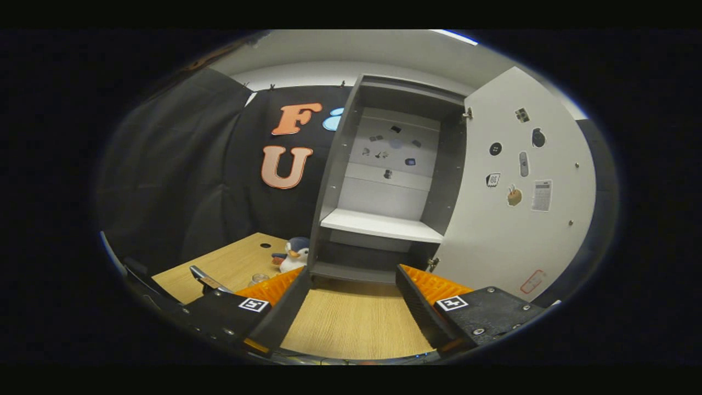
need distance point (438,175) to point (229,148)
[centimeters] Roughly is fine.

126 centimeters

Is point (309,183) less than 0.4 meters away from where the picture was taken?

No

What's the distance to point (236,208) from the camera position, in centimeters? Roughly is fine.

98 centimeters

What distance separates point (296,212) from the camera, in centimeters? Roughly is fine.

99 centimeters

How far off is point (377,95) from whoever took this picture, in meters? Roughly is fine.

0.56 meters

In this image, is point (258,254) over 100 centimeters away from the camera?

No

